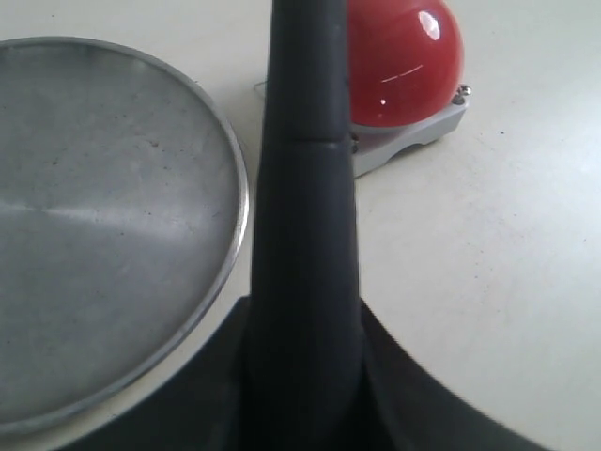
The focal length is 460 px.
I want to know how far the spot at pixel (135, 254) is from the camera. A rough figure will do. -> I'd say 22 centimetres.
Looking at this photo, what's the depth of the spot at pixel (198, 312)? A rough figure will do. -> That's 20 centimetres.
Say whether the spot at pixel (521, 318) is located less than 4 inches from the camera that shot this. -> no
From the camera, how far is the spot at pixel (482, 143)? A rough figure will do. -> The depth is 28 centimetres.
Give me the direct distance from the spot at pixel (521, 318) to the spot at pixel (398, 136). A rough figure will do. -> Looks like 11 centimetres.
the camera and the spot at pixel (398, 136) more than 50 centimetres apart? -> no
